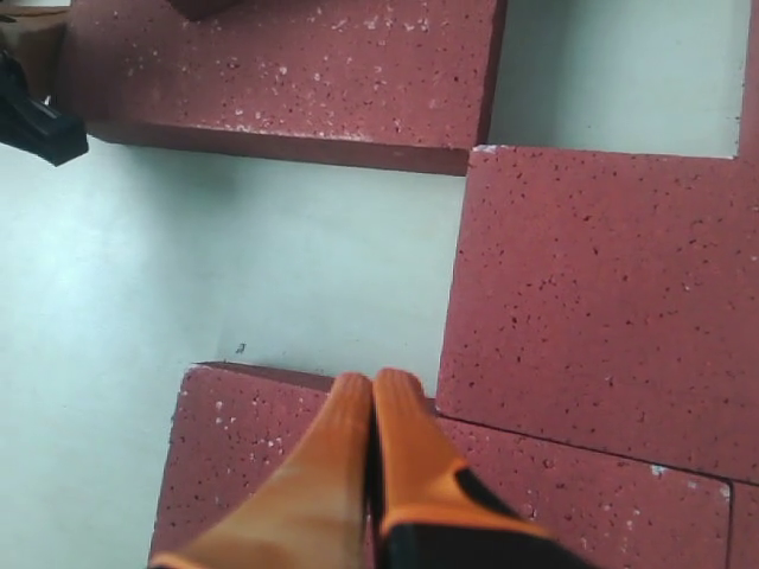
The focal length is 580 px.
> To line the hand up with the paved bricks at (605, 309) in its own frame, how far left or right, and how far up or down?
right by 9.3 cm; down by 2.9 cm
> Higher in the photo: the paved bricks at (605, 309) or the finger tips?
the paved bricks at (605, 309)
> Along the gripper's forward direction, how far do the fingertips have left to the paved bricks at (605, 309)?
approx. 11.0 cm
